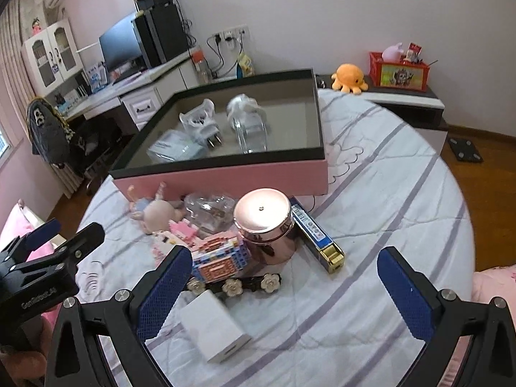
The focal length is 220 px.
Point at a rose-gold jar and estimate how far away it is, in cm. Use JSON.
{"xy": [264, 221], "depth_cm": 16.0}
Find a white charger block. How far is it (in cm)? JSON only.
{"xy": [206, 319], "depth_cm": 13.9}
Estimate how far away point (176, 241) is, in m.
0.19
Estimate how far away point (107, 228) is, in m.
0.24
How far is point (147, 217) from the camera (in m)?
0.21
